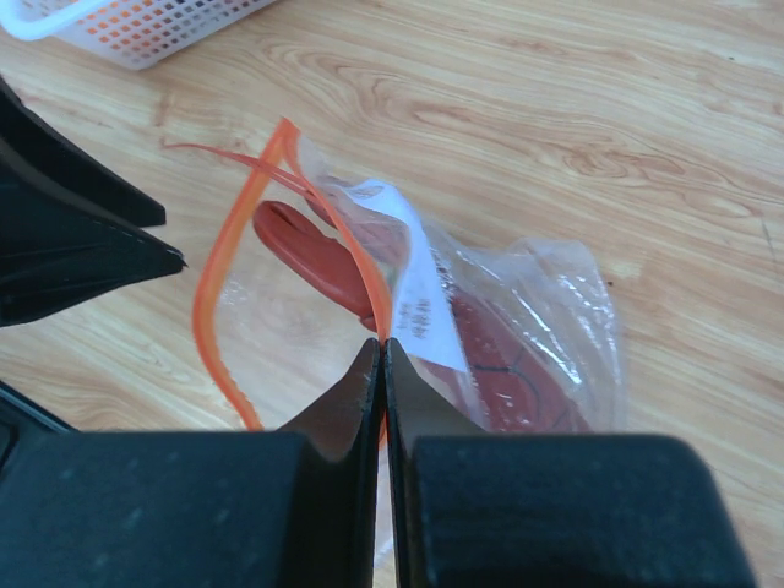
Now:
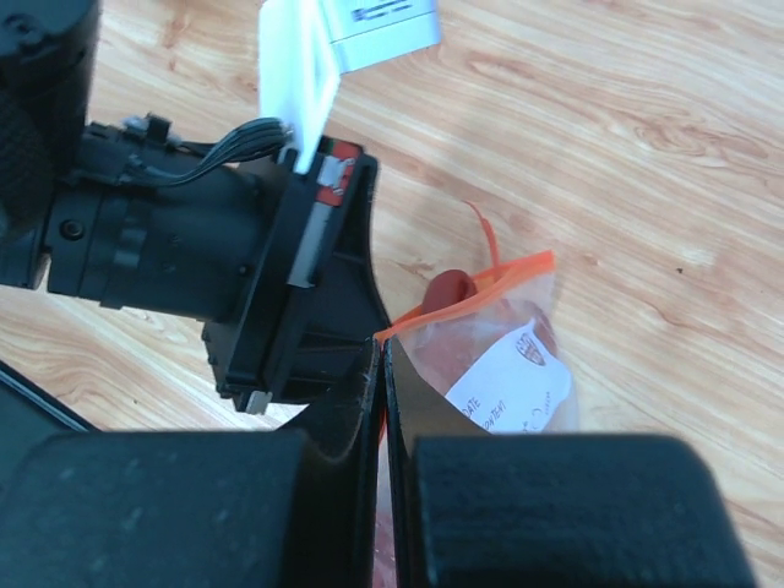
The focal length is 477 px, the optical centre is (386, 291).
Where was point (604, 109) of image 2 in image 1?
[535, 143]
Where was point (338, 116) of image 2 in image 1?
[304, 172]
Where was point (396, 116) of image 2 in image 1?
[353, 167]
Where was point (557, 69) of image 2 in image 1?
[491, 110]
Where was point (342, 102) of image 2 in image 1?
[306, 159]
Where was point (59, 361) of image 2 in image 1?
[88, 404]
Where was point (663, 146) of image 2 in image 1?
[589, 171]
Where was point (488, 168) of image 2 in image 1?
[435, 206]
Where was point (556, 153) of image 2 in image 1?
[494, 187]
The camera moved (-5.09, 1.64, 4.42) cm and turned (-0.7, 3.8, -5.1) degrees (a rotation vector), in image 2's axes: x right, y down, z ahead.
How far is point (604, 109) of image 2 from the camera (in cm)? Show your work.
Match in image 1: (535, 143)
Lens distortion: small
With the camera's turn undone = (535, 143) rotated by (0.7, -3.8, 5.1) degrees = (514, 152)
Parallax in x = 514 - 604 = -90 px
Pixels from centre = 514 - 386 = 128 px
Depth = (focal length * move right - pixels from centre * move ahead) / parallax = (477 * (-5.09) - 128 * 4.42) / (-90) = (-2427.93 - 565.76) / (-90) = -2993.69 / (-90) = 33.3 cm
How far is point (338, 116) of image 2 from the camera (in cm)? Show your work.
Match in image 1: (304, 172)
Lens distortion: small
With the camera's turn undone = (304, 172) rotated by (0.7, -3.8, 5.1) degrees = (282, 156)
Parallax in x = 282 - 338 = -56 px
Pixels from centre = 282 - 386 = -104 px
Depth = (focal length * move right - pixels from centre * move ahead) / parallax = (477 * (-5.09) - (-104) * 4.42) / (-56) = (-2427.93 - (-459.68)) / (-56) = -1968.25 / (-56) = 35.1 cm
